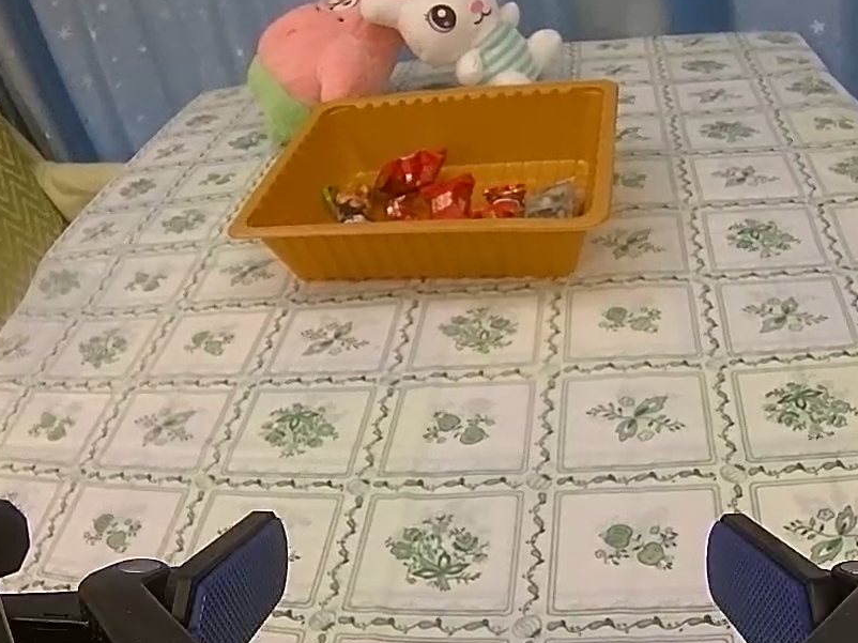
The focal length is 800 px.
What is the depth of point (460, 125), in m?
0.671
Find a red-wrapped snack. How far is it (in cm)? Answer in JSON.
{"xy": [407, 174], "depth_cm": 64.1}
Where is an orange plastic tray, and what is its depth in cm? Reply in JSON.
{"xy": [550, 132], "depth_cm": 65.9}
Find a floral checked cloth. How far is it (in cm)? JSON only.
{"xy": [496, 474], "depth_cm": 42.5}
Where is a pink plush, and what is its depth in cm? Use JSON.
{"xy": [318, 55], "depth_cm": 72.0}
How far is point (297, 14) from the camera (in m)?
0.748
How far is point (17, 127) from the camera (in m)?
1.427
